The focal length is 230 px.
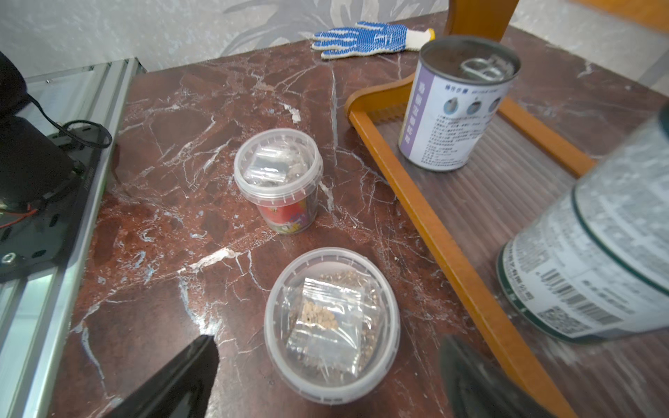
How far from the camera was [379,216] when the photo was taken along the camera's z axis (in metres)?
0.227

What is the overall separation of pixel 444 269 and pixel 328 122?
0.222 metres

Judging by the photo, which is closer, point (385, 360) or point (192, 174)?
point (385, 360)

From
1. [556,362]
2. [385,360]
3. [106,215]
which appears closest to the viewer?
[385,360]

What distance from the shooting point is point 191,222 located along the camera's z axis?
9.18 inches

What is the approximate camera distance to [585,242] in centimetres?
11.3

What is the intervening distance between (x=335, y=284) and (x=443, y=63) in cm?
18.1

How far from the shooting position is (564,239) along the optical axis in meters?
0.123

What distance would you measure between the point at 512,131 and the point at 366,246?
0.227m

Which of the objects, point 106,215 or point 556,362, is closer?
point 556,362

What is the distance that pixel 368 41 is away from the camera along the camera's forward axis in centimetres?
43.0

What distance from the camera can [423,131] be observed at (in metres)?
0.211

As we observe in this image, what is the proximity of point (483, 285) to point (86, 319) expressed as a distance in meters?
0.304

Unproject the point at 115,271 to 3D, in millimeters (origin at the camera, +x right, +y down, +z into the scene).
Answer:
(-187, 50, 208)

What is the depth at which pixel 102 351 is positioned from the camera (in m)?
0.173

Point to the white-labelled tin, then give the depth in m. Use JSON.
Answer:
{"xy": [597, 253], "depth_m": 0.109}

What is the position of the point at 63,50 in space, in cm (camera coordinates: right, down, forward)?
(-46.5, -26.5, 41.5)

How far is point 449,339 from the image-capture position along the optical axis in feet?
0.290
